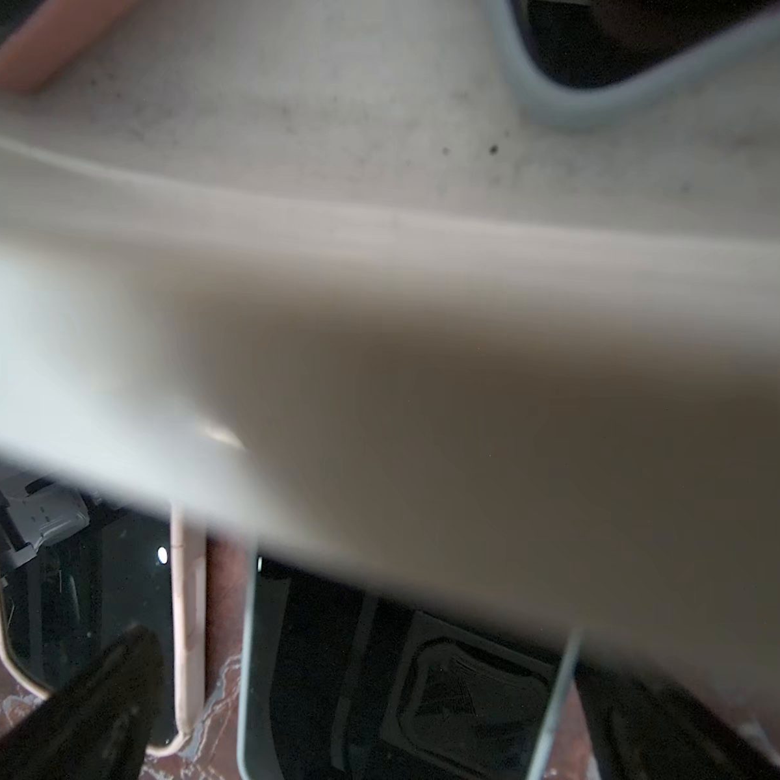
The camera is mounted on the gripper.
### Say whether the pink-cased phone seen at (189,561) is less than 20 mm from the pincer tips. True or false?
false

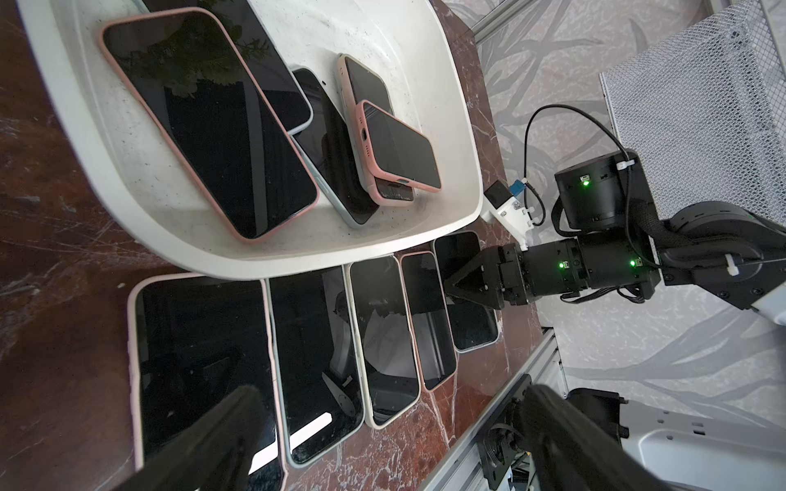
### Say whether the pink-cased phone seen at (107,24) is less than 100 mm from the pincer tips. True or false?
false

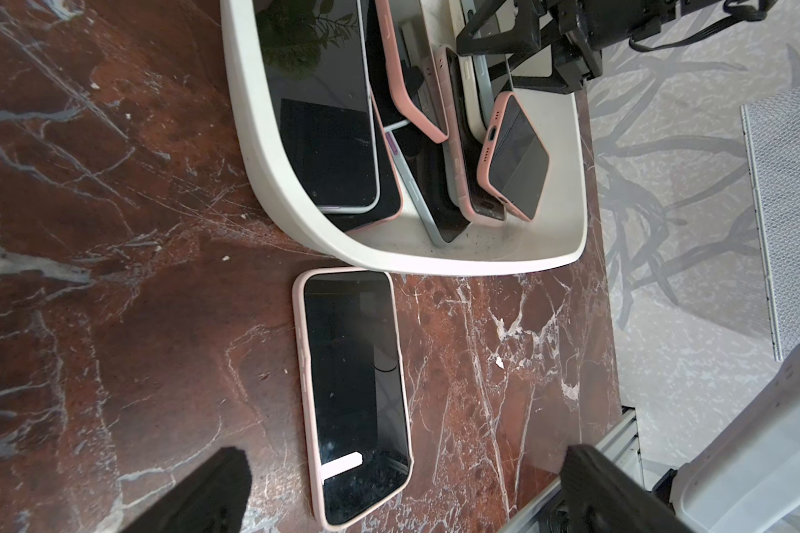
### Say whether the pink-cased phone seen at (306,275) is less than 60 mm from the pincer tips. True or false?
false

